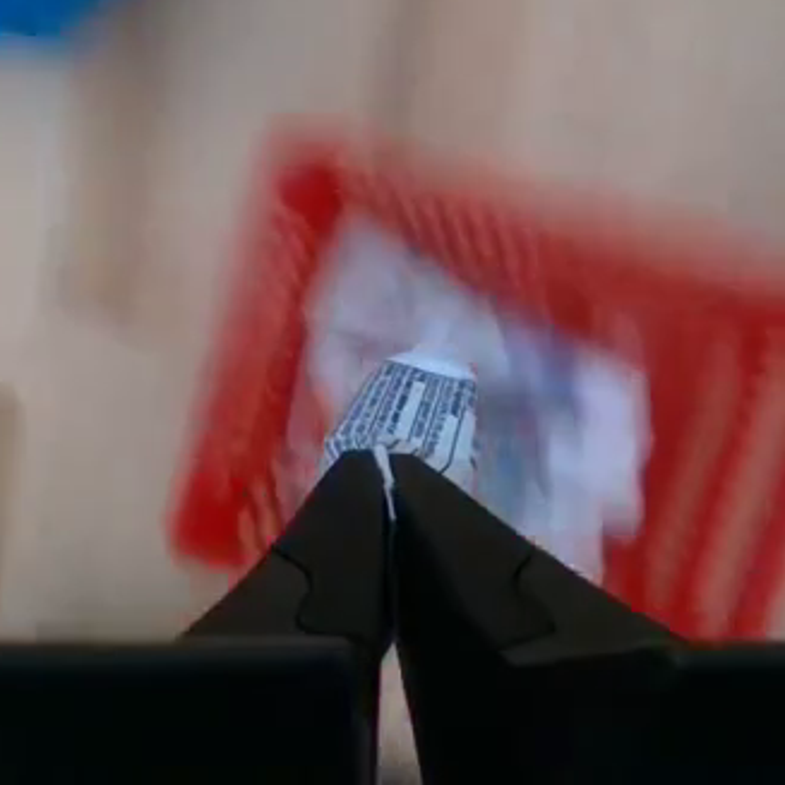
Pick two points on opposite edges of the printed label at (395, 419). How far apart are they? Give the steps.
Actual span ≈ 3.8 cm
Edges: (346, 413), (475, 430)
Apparent span = √((475 - 346)² + (430 - 413)²) = 130 px
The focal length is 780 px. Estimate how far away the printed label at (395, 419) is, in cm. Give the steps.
Distance from the camera = focal length × actual span / apparent span = 780 × 3.8 / 130 = 22.8 cm
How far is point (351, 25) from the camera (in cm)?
24.5
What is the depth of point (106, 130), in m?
0.250
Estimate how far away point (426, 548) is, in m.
0.077
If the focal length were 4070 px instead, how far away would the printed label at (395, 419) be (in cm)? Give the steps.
Distance from the camera = focal length × actual span / apparent span = 4070 × 3.8 / 130 = 119.0 cm
